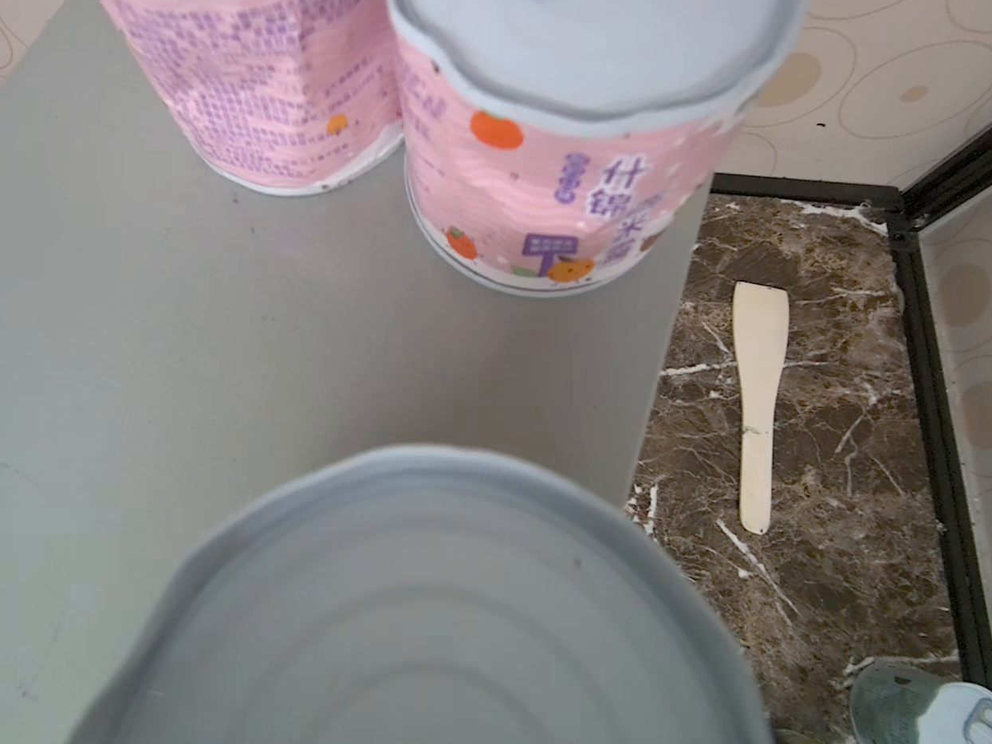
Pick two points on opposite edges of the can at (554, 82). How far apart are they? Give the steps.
True size ≈ 6.0 cm
Opposite edges: (399, 82), (766, 82)
Size in pixels = 766 − 399 = 367 px
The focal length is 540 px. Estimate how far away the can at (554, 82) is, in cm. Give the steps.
Depth = focal length × true size ÷ size in pixels = 540 × 6.0 ÷ 367 = 8.8 cm
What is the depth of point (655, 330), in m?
0.136
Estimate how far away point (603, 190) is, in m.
0.098
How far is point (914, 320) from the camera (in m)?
0.525
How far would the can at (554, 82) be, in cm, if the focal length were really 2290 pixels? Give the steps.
Depth = focal length × true size ÷ size in pixels = 2290 × 6.0 ÷ 367 = 37.4 cm
